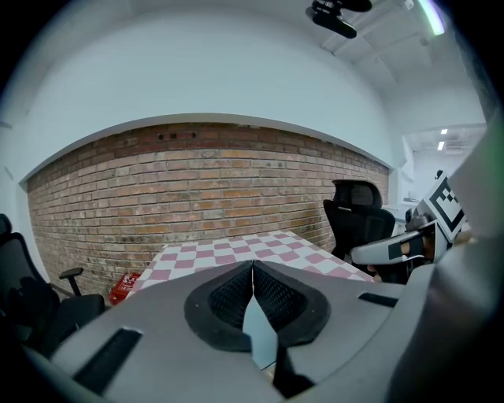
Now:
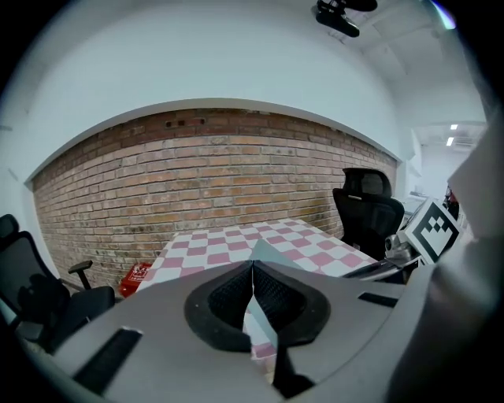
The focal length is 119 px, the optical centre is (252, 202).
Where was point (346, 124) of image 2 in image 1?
[335, 136]
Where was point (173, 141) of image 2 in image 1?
[165, 153]
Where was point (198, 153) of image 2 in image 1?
[189, 166]
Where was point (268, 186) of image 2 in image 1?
[257, 199]
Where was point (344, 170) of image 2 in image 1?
[334, 182]
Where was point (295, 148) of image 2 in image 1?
[285, 161]
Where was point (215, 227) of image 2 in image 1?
[204, 240]
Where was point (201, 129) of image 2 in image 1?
[192, 142]
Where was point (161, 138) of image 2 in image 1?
[153, 151]
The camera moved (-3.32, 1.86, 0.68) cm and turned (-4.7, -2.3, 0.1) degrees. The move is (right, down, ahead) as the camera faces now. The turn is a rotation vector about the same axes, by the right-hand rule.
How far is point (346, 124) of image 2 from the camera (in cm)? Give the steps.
Same point in image 1: (335, 136)
Lens distortion: too large to triangulate
Depth ~ 65.7 cm
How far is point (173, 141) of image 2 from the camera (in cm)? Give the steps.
Same point in image 1: (165, 153)
Lens distortion: too large to triangulate
Depth ~ 53.5 cm
